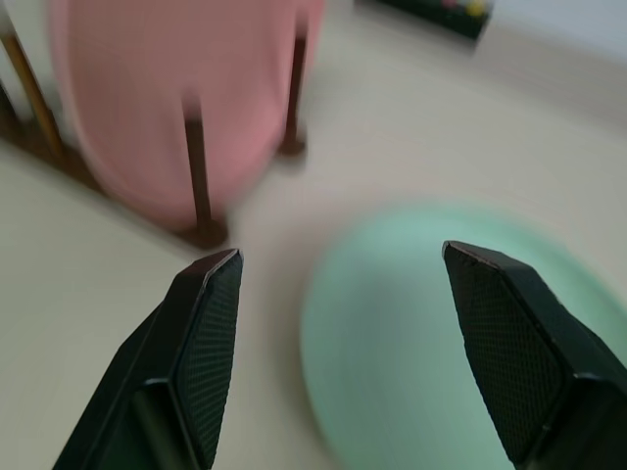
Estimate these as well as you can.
point 58,170 distance from viewpoint ... 25.8 centimetres.
foreground pick, point 554,376 vs point 304,159 ... Point 554,376.
point 554,376 / point 245,225 distance ... 21.6 centimetres.
